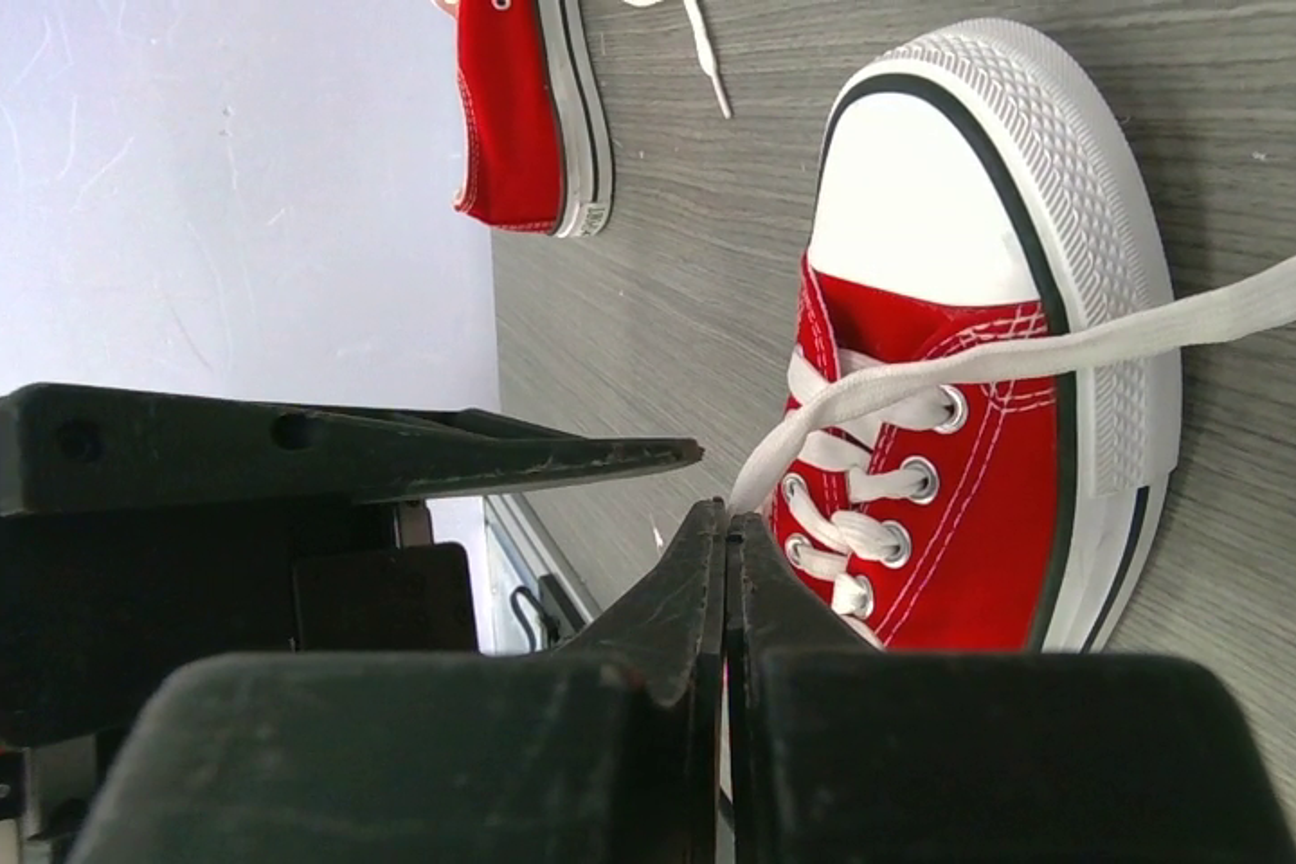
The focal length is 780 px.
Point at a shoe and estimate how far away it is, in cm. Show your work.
Pixel: (535, 189)
Edges: (467, 122), (601, 109)
Apparent size = sqrt((601 - 467)^2 + (122 - 109)^2) = 135 px
Physical size ≈ 6.3 cm
Depth = focal length * physical size / apparent size = 780 * 6.3 / 135 = 36.4 cm
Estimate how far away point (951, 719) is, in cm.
3.2
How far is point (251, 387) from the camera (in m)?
0.629
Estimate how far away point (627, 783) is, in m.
0.038
